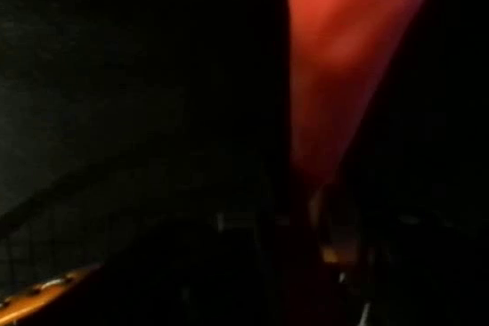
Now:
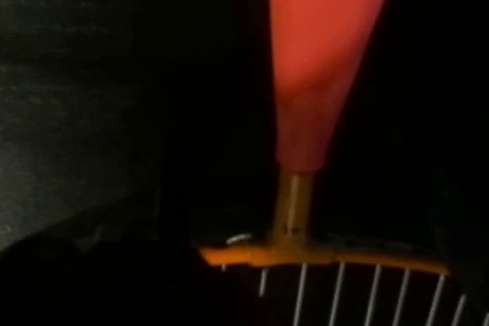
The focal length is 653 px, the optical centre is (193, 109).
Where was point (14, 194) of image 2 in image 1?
out of view
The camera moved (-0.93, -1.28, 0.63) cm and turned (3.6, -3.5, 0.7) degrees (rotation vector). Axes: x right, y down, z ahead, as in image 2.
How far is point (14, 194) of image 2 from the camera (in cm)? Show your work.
Same point in image 1: out of view, so can't triangulate
Estimated depth: about 16.4 cm
